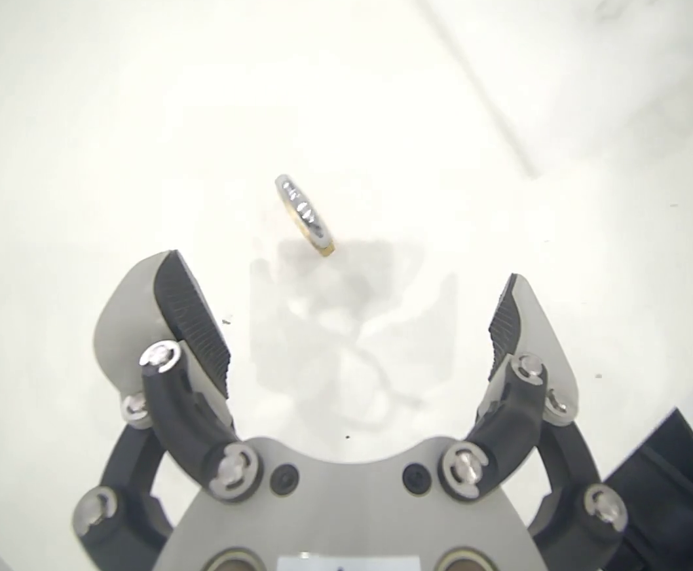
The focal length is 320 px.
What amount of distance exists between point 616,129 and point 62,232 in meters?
0.36

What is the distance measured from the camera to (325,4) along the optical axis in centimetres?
17.1

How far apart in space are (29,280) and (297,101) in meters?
0.19

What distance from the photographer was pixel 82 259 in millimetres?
179

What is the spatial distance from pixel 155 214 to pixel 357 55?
152 millimetres

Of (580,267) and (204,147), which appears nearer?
(204,147)

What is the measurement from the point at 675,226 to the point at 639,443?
0.538ft

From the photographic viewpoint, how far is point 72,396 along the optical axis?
18.7 centimetres

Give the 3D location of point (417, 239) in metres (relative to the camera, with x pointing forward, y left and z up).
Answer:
(0.190, -0.044, 0.028)

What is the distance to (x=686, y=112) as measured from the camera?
0.632ft

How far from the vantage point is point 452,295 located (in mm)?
196

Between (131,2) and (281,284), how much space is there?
0.19 metres

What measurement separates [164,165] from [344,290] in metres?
0.13

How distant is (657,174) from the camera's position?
19.7 cm

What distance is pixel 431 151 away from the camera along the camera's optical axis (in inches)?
7.27

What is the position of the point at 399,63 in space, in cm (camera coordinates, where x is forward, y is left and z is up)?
(17.7, -3.2, 13.5)

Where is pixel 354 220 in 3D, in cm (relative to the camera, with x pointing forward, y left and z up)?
(18.6, -0.5, 3.9)

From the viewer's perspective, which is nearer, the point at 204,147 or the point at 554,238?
the point at 204,147

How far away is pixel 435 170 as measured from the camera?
186 mm

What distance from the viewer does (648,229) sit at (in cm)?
20.1
